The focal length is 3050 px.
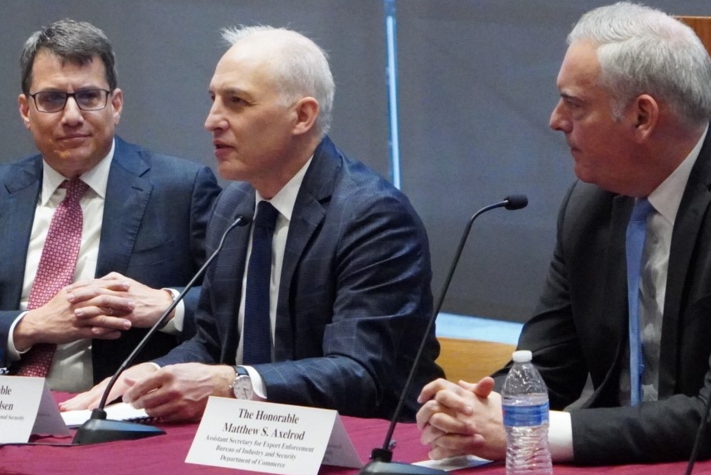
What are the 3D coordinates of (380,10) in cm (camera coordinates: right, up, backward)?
(9, 88, -1181)

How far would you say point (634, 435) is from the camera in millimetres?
4386

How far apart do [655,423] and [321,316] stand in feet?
4.93

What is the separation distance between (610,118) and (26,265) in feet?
7.69

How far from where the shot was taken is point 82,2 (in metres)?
13.9

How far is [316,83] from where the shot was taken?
594cm

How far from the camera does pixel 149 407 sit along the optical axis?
5.11m

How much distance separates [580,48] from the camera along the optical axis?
4940 mm

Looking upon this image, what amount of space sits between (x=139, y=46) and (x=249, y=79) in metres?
7.64

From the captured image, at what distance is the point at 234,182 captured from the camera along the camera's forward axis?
252 inches

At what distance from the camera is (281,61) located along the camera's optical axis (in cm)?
589

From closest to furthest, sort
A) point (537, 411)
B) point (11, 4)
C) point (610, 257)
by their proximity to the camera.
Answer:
point (537, 411) < point (610, 257) < point (11, 4)

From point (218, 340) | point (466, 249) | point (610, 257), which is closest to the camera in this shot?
point (610, 257)

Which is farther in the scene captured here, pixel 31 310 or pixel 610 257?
pixel 31 310

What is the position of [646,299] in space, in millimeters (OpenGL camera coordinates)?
(484, -103, -5085)

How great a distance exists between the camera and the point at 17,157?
48.3ft

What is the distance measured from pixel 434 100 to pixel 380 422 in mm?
6680

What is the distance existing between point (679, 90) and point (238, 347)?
4.85 feet

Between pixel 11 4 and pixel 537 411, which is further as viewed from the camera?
pixel 11 4

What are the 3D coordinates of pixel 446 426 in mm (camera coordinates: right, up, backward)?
(132, -273, -4408)

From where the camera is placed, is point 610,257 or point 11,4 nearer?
point 610,257

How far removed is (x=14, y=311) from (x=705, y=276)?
236 cm

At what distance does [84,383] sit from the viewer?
6.67m
